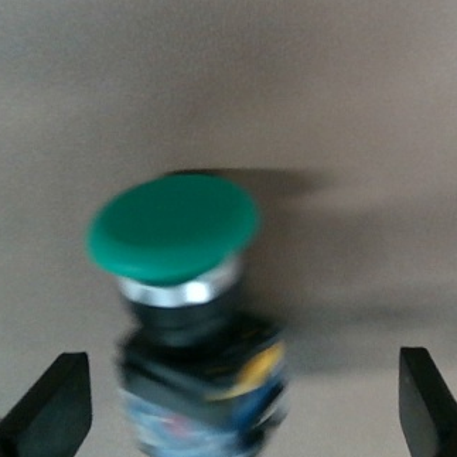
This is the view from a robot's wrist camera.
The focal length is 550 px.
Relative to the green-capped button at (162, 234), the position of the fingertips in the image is lower.
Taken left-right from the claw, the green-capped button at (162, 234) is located 0.015 m to the left.
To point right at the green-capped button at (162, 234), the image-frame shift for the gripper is up.
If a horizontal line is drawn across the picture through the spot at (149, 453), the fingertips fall above it.
